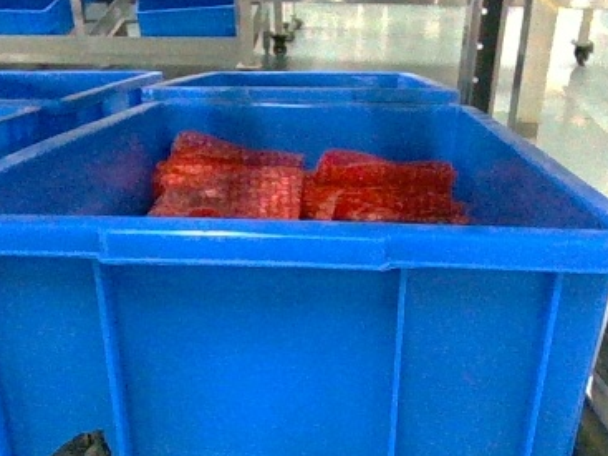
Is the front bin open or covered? The front bin is open at the top.
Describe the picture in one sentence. A large blue plastic bin holding red mesh-like bundles stands in front of more blue bins, with a shiny pale floor and metal framework behind.
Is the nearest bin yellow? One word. No
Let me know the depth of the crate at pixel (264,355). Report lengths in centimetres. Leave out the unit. 29.9
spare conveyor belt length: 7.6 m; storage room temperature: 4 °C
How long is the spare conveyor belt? 7.6 m
